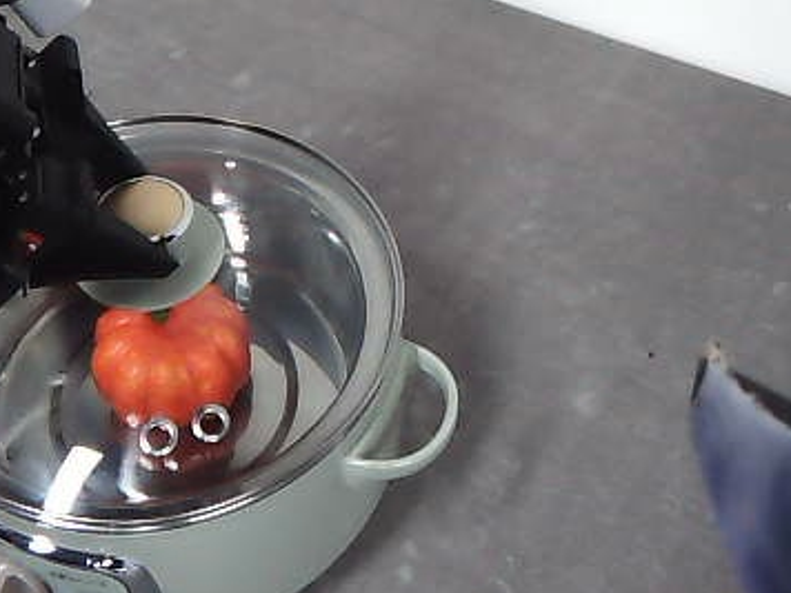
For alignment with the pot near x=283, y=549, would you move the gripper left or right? Left
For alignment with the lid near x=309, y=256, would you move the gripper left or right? Left
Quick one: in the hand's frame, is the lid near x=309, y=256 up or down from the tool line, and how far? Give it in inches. Down 6.5 inches
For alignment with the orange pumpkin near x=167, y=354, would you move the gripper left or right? Left
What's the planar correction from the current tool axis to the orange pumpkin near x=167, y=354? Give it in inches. Left 3.4 inches and down 7.1 inches
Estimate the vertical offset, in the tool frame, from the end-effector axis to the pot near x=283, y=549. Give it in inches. Down 9.6 inches
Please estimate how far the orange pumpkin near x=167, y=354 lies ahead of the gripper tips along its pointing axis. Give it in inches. 12.4 inches
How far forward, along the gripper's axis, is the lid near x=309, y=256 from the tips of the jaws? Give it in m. 0.391 metres
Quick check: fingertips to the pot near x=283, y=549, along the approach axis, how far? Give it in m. 0.248 metres
